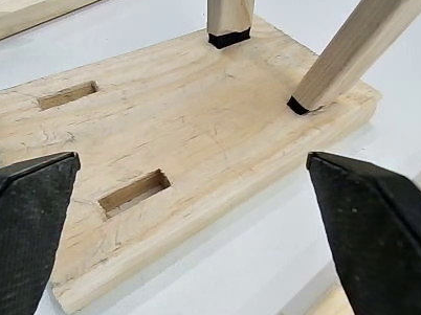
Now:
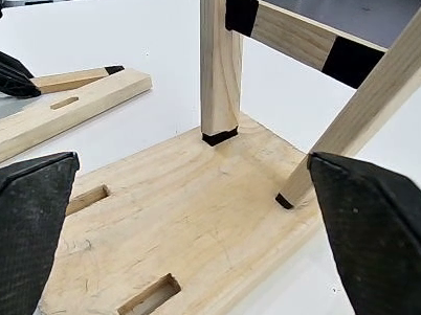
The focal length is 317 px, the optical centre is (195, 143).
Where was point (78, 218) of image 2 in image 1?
[60, 111]
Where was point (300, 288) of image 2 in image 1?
[305, 197]
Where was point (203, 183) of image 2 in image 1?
[205, 84]
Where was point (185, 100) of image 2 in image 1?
[194, 8]
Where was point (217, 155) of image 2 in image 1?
[223, 58]
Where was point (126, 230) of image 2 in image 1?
[113, 125]
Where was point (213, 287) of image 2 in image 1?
[206, 185]
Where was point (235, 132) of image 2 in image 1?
[246, 35]
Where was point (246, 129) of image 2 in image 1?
[261, 33]
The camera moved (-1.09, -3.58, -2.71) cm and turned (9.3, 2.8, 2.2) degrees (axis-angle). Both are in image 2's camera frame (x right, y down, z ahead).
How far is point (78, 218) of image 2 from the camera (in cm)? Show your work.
Match in image 1: (60, 111)
Lens distortion: small
Corrected for the turn = (60, 111) rotated by (-9.3, -2.8, -2.2) degrees = (41, 168)
Shift in y = 168 − 218 = -50 px
Pixels from centre = 168 − 143 = 25 px
Depth = (focal length × move down − pixels from centre × move ahead) / shift = (317 × (-3.58) − 25 × (-2.71)) / (-50) = (-1134.86 − (-67.75)) / (-50) = -1067.11 / (-50) = 21.3 cm
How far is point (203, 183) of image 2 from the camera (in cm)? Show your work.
Match in image 1: (205, 84)
Lens distortion: small
Corrected for the turn = (205, 84) rotated by (-9.3, -2.8, -2.2) degrees = (188, 136)
Shift in y = 136 − 183 = -47 px
Pixels from centre = 136 − 143 = -7 px
Depth = (focal length × move down − pixels from centre × move ahead) / shift = (317 × (-3.58) − (-7) × (-2.71)) / (-47) = (-1134.86 − 18.97) / (-47) = -1153.83 / (-47) = 24.5 cm
